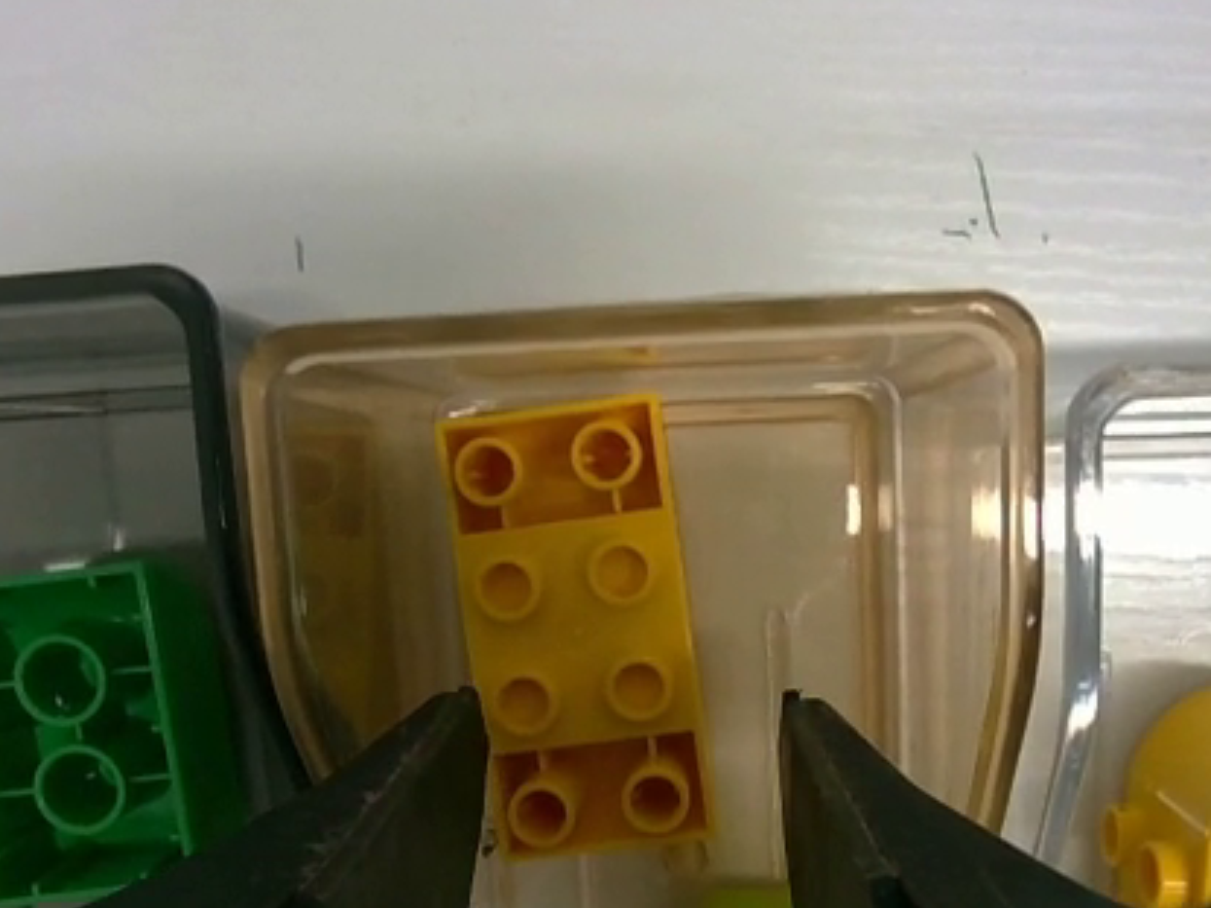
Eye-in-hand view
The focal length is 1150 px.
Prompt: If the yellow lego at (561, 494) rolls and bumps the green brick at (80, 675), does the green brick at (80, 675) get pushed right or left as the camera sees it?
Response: left

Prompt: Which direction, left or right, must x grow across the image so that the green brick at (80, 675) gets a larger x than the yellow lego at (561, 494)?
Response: left

